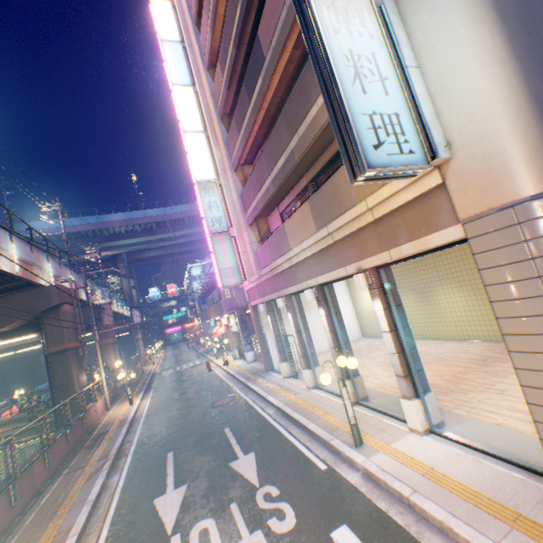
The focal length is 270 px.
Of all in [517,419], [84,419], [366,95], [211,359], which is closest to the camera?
[366,95]

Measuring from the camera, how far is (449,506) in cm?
452

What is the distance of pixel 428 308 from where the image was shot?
46.9ft

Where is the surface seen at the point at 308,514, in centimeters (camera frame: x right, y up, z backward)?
(74, -484, -541)

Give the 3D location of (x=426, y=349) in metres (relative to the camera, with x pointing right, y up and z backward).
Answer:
(7.39, -3.74, -12.95)

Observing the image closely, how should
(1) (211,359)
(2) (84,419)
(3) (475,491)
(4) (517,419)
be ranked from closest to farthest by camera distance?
(3) (475,491)
(4) (517,419)
(2) (84,419)
(1) (211,359)

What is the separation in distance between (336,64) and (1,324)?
77.8ft

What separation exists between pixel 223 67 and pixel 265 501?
1662 centimetres

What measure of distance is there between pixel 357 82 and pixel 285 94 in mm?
7957

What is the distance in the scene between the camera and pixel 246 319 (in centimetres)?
2197

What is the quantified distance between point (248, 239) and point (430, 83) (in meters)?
10.6

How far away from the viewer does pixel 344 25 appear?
4344mm

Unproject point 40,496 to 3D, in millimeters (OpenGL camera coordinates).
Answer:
(-7365, -7176, -8648)

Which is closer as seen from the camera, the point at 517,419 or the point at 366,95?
the point at 366,95

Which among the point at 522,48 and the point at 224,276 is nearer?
the point at 522,48

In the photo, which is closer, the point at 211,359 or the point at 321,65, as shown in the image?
the point at 321,65

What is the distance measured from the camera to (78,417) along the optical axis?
1404 cm

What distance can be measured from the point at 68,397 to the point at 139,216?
38.5 m

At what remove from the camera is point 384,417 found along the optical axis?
7898 millimetres

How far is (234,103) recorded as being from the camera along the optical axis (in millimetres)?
14820

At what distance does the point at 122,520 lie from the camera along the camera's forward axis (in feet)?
22.2

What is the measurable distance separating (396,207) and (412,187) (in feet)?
1.82

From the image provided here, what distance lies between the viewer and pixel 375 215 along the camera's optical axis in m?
6.36
